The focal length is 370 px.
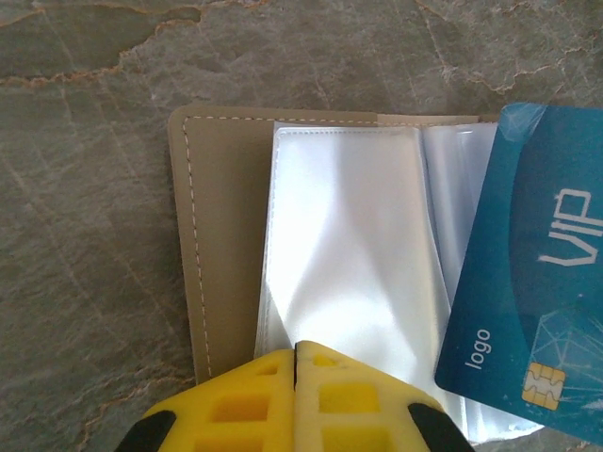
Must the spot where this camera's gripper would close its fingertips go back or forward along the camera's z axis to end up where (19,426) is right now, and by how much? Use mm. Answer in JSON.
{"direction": "back", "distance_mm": 17}

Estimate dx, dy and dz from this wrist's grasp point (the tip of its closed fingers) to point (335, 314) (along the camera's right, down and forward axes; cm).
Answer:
(0.9, -1.1, 0.7)

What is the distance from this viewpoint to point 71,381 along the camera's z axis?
0.080 metres

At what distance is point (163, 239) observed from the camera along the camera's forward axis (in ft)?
0.295

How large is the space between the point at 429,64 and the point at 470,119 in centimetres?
2.4

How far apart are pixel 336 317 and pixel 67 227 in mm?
70

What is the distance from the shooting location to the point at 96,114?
8.7 centimetres

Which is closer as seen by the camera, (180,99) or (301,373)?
(301,373)

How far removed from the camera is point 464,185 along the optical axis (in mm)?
117

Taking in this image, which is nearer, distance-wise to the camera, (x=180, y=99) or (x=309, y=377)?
(x=309, y=377)

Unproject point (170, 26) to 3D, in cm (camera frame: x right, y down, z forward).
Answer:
(-3.3, -5.2, 9.5)

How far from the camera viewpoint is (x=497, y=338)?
98mm

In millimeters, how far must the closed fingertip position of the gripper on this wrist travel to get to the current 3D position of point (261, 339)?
12

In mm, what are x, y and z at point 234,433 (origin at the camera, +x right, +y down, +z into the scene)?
(-10, 33, 59)

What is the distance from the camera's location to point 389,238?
108 millimetres

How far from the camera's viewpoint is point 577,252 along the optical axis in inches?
3.58

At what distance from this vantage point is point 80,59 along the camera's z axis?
0.087m

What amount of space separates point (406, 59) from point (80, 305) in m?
0.119

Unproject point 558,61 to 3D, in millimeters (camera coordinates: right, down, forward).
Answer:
(108, -68, 151)

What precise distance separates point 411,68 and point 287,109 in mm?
49

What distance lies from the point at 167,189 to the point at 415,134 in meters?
0.076

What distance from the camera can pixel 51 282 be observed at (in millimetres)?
81

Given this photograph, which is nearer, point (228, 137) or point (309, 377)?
point (309, 377)

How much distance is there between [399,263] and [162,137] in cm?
7.4

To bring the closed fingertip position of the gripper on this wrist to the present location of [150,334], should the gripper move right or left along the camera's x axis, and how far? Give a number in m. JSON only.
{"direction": "left", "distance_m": 0.036}
